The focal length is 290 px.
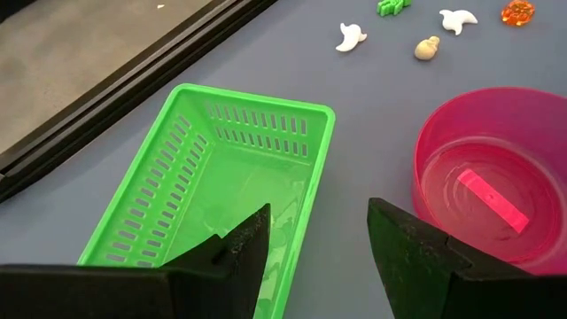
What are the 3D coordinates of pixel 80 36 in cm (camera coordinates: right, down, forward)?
(-117.9, -72.1, 162.3)

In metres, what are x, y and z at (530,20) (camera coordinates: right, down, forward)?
(0.218, -0.127, 0.254)

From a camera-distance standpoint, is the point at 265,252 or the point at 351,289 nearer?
the point at 265,252

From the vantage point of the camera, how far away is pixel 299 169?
221 mm

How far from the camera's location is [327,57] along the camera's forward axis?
267mm

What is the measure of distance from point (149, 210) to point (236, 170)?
0.228 feet

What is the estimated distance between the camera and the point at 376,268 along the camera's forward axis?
0.186 m

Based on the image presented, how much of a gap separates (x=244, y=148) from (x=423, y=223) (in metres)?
0.170

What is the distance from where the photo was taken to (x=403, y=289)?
0.078m

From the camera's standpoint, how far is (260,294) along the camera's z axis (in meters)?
0.189

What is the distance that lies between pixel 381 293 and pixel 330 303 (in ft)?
0.106

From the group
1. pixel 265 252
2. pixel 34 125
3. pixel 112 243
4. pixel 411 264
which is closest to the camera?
pixel 411 264

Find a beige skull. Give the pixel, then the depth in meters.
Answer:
(428,47), 0.242 meters

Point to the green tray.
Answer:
(221, 177)

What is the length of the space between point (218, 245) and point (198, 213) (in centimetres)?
15.6

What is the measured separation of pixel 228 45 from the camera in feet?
0.957

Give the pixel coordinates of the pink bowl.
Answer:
(496, 168)

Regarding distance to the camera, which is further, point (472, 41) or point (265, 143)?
point (472, 41)

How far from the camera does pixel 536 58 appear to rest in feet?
0.778

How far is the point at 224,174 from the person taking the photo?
22.7cm

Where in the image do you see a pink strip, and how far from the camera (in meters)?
[492,203], 0.190 meters
